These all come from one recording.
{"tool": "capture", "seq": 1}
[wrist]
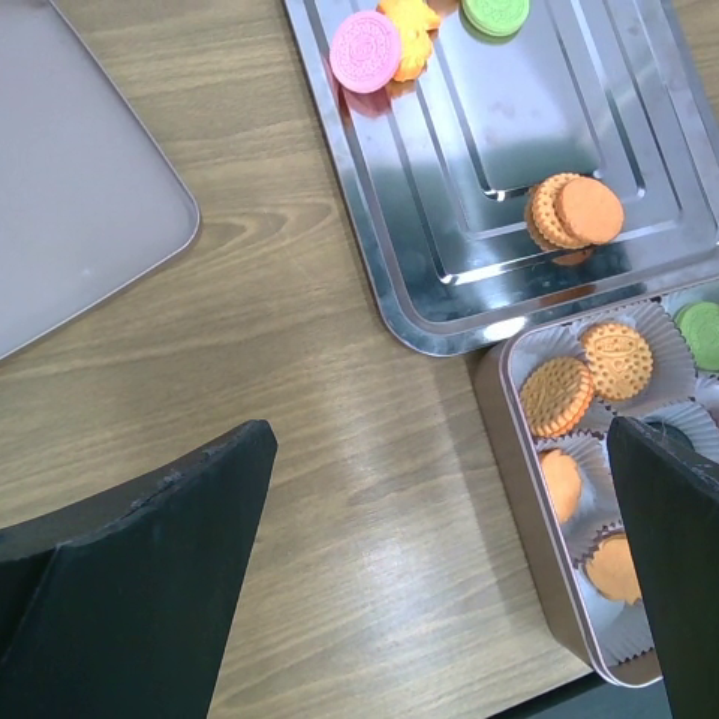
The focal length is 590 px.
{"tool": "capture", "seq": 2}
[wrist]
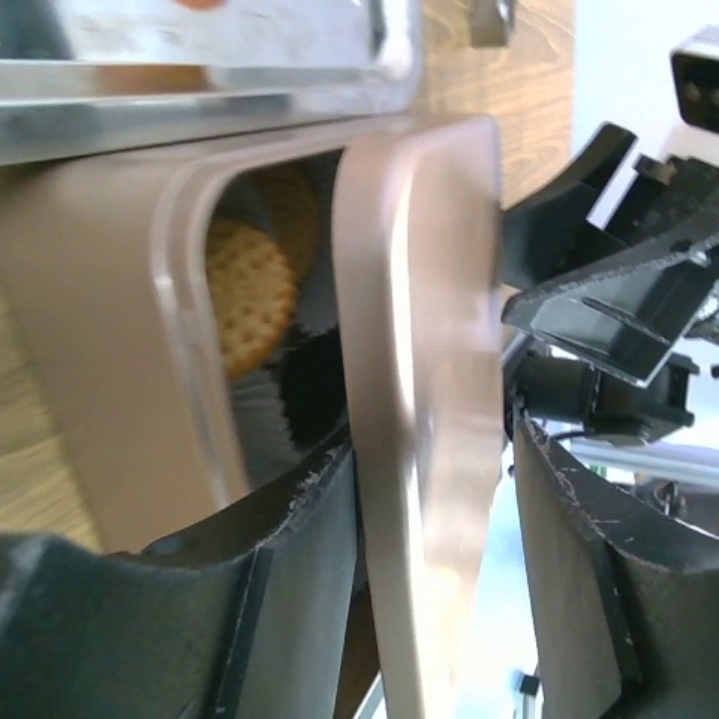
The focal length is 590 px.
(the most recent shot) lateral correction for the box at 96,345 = left
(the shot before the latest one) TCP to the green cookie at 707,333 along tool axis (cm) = 17.1
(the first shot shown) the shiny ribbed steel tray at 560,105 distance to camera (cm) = 38.7
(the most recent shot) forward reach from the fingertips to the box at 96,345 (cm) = 1.1
